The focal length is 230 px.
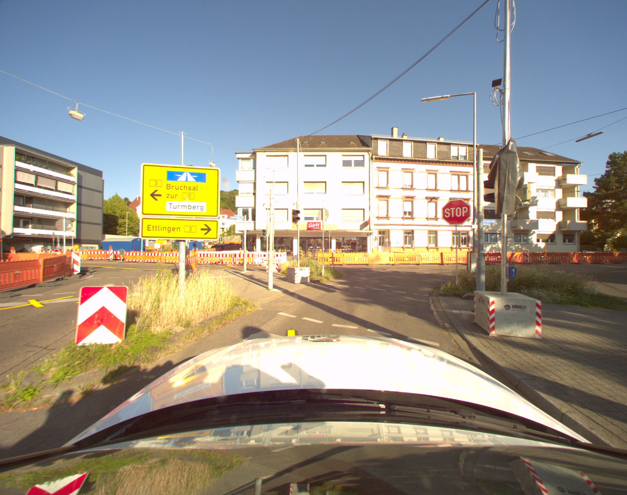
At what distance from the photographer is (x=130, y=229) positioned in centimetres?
5507

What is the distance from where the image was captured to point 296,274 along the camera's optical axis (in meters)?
9.48

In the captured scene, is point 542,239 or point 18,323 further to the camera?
point 542,239

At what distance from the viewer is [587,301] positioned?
20.2 feet

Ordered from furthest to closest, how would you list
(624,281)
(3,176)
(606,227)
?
(606,227) > (3,176) > (624,281)

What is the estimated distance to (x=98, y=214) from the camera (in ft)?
130

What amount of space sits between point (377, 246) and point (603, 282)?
645 inches

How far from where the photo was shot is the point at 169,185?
5565 millimetres

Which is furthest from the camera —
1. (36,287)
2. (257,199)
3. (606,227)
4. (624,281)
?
(606,227)

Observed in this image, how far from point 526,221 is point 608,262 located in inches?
304

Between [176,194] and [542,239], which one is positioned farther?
[542,239]

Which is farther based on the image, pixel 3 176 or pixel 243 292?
pixel 3 176

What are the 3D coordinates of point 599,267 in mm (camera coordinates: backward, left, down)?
(-18608, -22319, 1649)

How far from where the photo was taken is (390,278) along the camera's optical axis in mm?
11499

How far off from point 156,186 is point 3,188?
4128cm

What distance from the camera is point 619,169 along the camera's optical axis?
31647 millimetres

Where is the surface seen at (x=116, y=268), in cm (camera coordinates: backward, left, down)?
(-1654, 1420, 158)

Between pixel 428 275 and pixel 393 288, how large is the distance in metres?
5.18

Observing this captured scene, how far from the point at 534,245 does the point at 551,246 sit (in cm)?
226

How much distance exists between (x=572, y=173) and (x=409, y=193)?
2235 cm

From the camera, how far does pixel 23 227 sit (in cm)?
3024

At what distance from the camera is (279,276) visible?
11.8m

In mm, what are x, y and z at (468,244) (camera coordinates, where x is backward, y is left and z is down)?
(-27477, -17589, -178)
